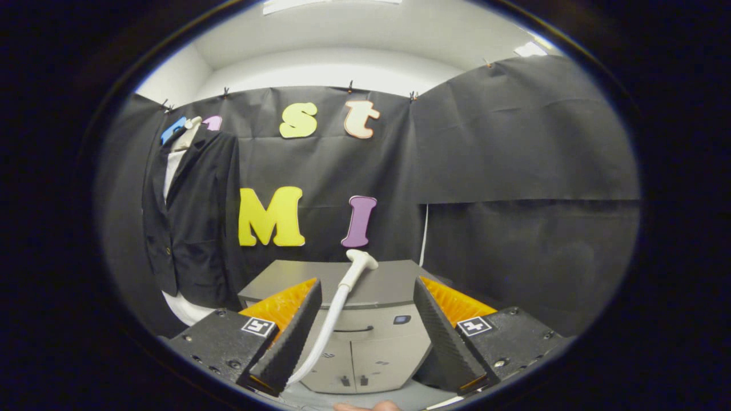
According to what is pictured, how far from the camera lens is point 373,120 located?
92.3cm

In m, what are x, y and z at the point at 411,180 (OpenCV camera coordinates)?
(0.216, -0.169, 0.953)

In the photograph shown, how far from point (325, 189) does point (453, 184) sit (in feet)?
1.944

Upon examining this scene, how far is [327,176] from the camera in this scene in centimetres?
85.5

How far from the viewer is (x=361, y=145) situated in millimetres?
906

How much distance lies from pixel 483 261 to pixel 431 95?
0.997 metres

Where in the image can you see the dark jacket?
[191, 228]

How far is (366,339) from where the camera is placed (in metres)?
0.346

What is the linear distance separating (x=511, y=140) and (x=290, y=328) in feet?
2.509

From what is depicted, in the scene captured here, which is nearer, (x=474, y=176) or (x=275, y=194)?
(x=474, y=176)

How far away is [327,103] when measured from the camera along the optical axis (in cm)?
86.7

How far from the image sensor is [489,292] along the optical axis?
1.781 feet

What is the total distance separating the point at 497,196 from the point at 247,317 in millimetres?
729

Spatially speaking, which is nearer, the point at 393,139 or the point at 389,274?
the point at 389,274

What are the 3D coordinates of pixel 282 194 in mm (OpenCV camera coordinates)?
(-413, -69, 796)

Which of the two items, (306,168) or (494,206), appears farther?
(306,168)

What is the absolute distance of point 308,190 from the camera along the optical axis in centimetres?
83.3

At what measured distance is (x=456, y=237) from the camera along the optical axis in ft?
2.467
